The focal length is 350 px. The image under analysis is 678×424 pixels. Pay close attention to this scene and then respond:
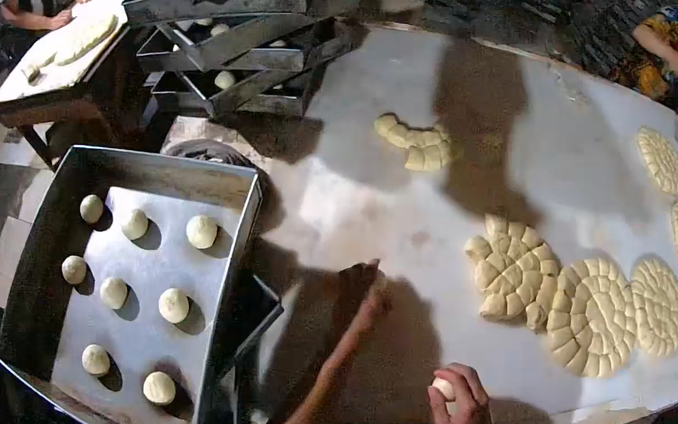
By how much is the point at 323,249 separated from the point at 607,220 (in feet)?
2.431

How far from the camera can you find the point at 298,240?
0.646m

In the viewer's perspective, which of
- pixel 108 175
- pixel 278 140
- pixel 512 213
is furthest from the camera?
pixel 278 140

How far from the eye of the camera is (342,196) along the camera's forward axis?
698 mm

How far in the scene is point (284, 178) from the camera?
2.348ft

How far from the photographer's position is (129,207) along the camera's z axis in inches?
20.58

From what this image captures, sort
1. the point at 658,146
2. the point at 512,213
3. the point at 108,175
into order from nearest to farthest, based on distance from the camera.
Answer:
the point at 108,175
the point at 512,213
the point at 658,146

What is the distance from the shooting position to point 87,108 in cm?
106.8

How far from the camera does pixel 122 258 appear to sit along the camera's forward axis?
0.476 meters

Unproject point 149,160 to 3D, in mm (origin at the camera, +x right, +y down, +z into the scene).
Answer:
(-315, -87, 505)

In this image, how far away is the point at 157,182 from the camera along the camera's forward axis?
0.530 m

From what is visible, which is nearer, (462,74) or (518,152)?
(518,152)

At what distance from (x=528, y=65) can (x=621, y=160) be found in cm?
45.3

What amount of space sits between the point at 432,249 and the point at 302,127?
0.393 m

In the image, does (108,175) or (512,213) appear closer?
(108,175)

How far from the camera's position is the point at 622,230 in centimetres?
70.1

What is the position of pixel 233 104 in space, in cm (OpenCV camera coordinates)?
(-25.7, -25.5, 77.4)

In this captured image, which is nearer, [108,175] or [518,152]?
[108,175]

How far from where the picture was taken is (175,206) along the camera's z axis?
0.532m

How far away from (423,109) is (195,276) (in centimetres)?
64.6

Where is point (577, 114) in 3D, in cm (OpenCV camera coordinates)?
(75.2, -33.0, 88.7)

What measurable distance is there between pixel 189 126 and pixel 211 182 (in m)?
0.347

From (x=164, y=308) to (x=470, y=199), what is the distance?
0.606 metres
